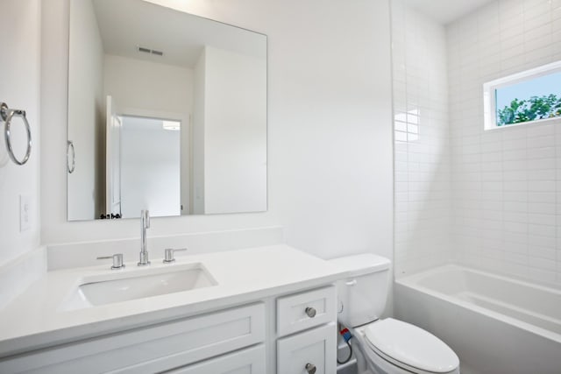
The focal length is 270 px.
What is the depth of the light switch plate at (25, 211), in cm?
92.9
